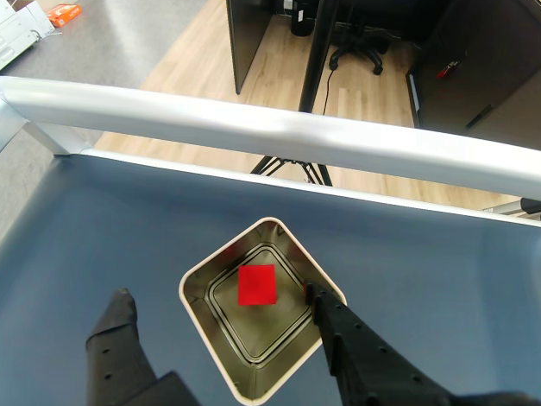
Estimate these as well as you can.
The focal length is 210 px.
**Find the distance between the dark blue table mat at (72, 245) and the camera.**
approx. 199 mm

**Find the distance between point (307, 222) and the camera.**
approx. 220 mm

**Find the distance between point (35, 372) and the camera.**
approx. 161 mm

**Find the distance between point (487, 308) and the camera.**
approx. 200 mm

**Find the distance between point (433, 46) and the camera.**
approx. 1096 mm

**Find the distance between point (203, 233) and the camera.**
approx. 211 mm

